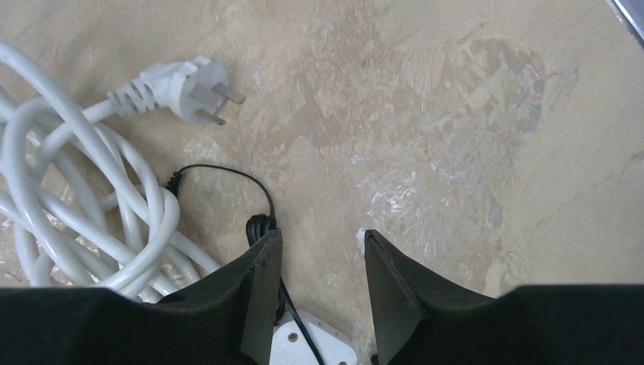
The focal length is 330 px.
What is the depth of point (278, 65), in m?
0.193
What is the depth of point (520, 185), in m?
0.232
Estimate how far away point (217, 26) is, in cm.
18.5
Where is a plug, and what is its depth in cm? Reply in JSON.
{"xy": [184, 87], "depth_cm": 15.8}
